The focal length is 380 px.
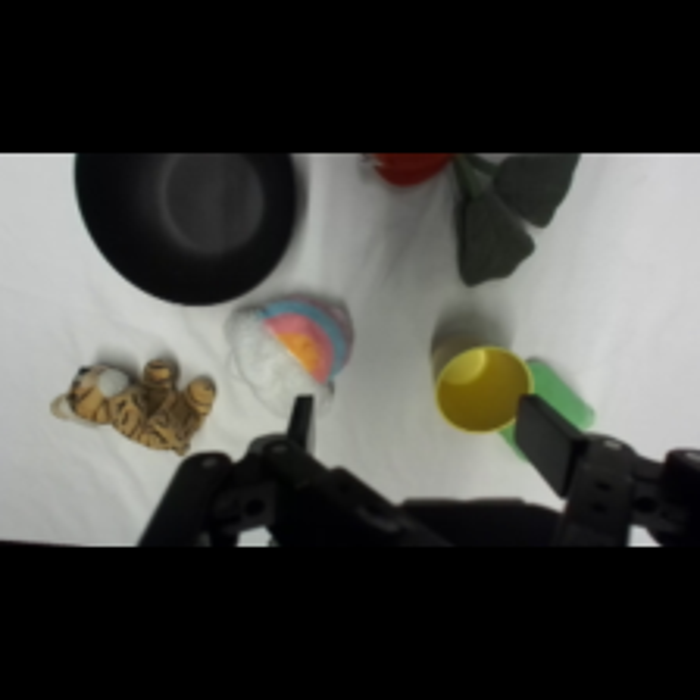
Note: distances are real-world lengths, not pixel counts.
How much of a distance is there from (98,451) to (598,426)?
0.567 meters

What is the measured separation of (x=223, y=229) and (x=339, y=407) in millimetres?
215

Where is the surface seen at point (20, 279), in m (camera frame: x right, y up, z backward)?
(-0.337, 0.077, -0.384)

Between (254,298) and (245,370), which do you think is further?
(254,298)

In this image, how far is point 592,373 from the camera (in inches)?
15.38

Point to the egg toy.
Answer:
(298, 342)

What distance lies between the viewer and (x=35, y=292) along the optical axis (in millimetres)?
388

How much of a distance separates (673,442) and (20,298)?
2.331 ft

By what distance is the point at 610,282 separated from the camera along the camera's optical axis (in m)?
0.362

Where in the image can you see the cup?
(482, 389)

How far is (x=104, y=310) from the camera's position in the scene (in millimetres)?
390

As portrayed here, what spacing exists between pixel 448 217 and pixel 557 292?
0.130m

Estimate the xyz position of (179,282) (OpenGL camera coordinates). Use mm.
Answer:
(-153, 64, -338)

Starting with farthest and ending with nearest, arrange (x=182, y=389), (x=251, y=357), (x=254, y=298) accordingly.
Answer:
1. (x=182, y=389)
2. (x=254, y=298)
3. (x=251, y=357)

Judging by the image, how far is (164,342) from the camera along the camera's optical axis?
0.398 meters

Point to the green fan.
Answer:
(498, 220)

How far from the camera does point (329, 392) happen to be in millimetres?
378

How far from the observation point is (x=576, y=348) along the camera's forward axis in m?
0.383

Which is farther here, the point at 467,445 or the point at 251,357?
the point at 467,445

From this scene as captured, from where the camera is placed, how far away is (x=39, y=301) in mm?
391
